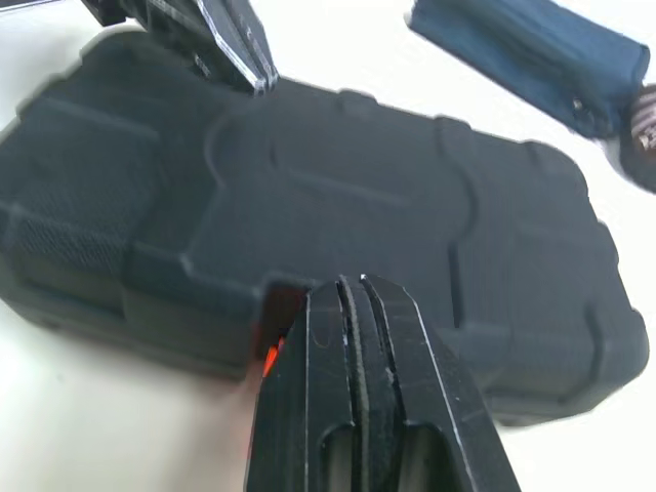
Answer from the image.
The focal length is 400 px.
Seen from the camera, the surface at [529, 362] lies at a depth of 12.2 centimeters.
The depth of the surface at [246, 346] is 11.5 centimeters.
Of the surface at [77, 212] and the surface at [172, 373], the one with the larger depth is the surface at [172, 373].
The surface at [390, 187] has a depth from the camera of 14.0 centimeters.
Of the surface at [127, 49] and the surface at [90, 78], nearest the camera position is the surface at [90, 78].
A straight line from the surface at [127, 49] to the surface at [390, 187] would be 12.5 centimeters long.
